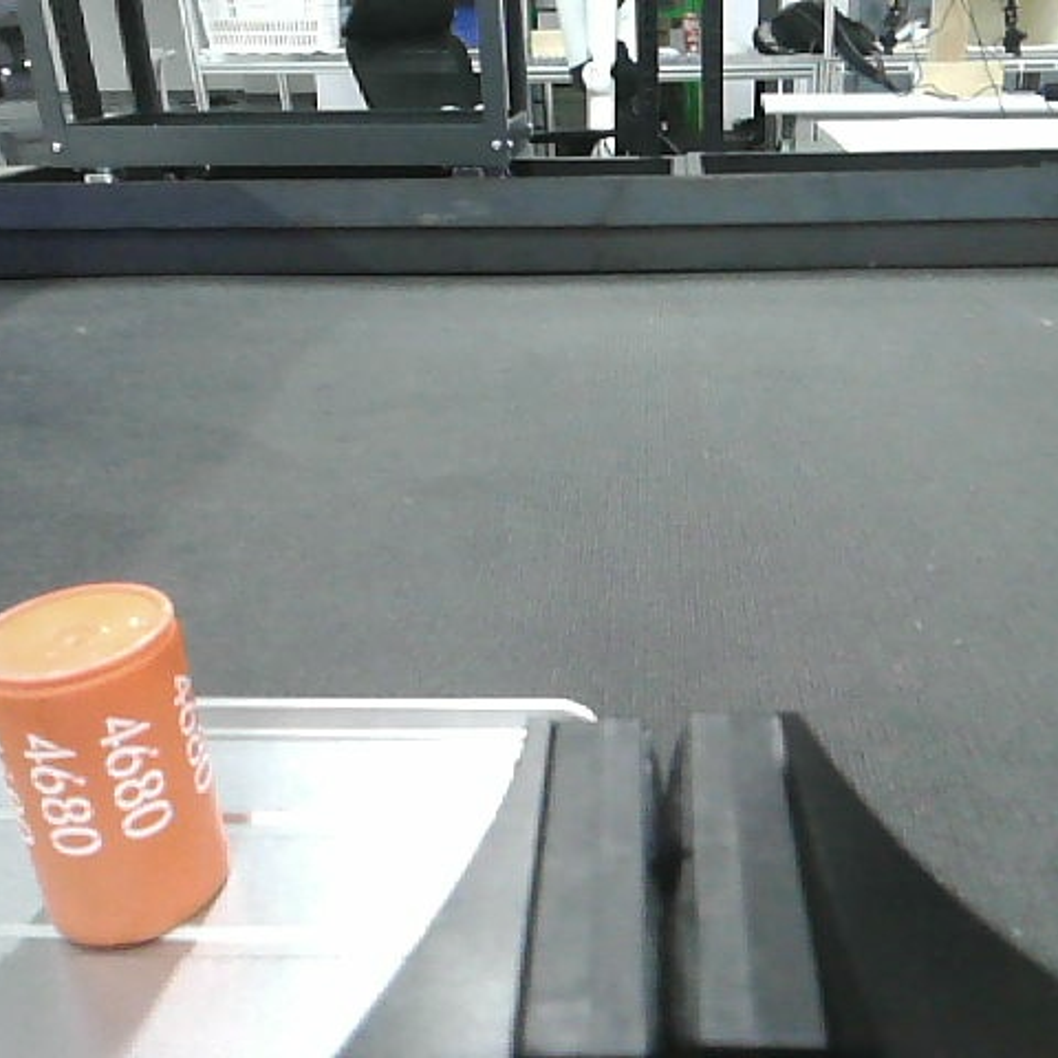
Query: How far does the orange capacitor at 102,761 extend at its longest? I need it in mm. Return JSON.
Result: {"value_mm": 93}
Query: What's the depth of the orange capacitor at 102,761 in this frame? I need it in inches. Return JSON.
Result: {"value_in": 10.2}
